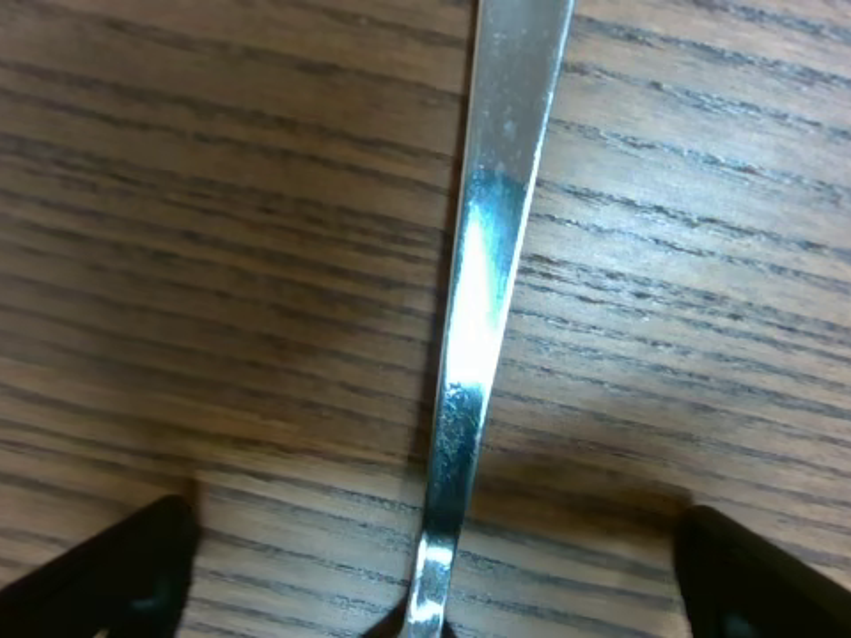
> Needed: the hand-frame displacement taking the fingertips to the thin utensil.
Right 1.3 centimetres, up 7.4 centimetres, forward 2.1 centimetres
